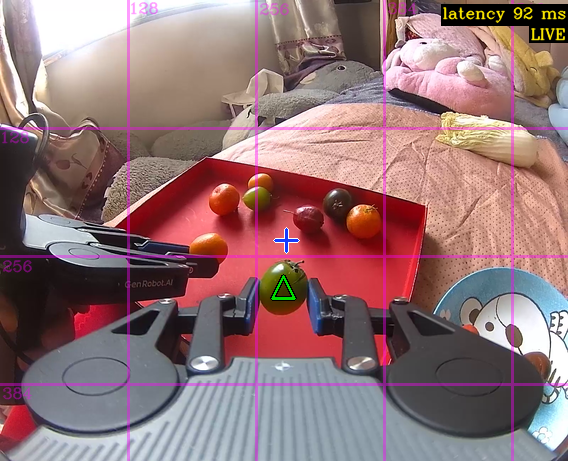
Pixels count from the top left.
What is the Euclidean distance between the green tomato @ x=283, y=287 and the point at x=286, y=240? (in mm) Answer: Around 166mm.
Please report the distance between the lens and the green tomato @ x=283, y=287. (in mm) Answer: Around 131mm.
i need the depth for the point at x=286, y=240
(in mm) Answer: Around 297mm.
